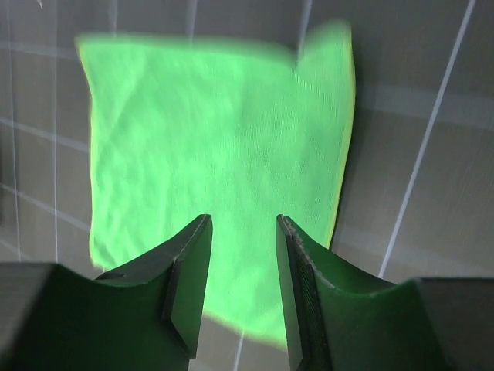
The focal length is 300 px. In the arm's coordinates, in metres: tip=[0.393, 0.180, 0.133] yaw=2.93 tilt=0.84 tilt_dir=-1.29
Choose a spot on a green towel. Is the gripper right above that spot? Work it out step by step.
Green towel: pixel (230, 131)
Going straight down, the gripper lands at: (309, 188)
Offset right in the picture ≈ -0.074 m
Offset up in the picture ≈ 0.046 m
Picture right, in the arm's axes = (cos(yaw), sin(yaw)) = (cos(2.93), sin(2.93)) = (-0.978, 0.210)
Picture up, in the arm's axes = (-sin(yaw), cos(yaw)) = (-0.210, -0.978)
Move = offset right * picture right + offset up * picture up = -0.074 * (-0.978, 0.210) + 0.046 * (-0.210, -0.978) = (0.063, -0.061) m
Goal = tip + move = (0.393, 0.180) + (0.063, -0.061) = (0.456, 0.119) m
Length of the move = sqrt(0.063^2 + (-0.061)^2) = 0.088 m
Lined up (within 0.02 m)? 0.088 >= 0.02, so no
